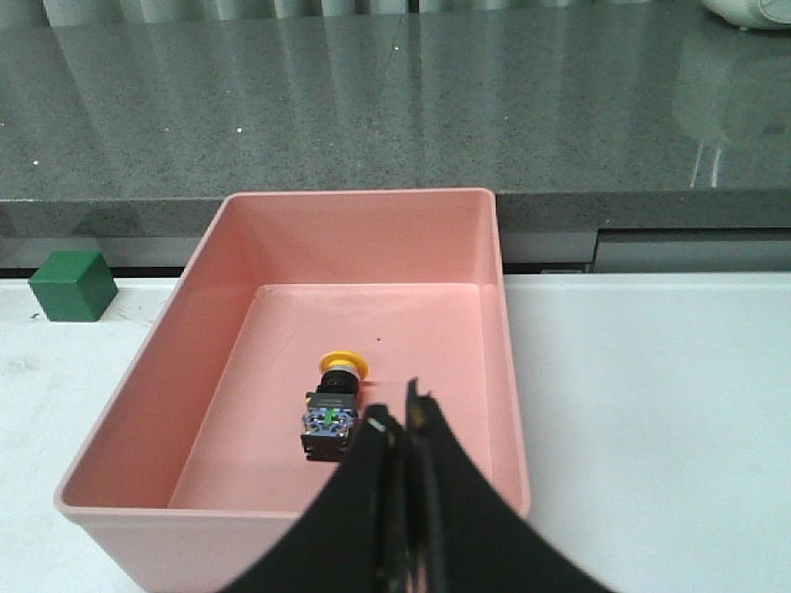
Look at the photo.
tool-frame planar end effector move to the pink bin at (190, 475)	left: 14.6 cm, down: 20.6 cm
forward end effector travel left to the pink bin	25.6 cm
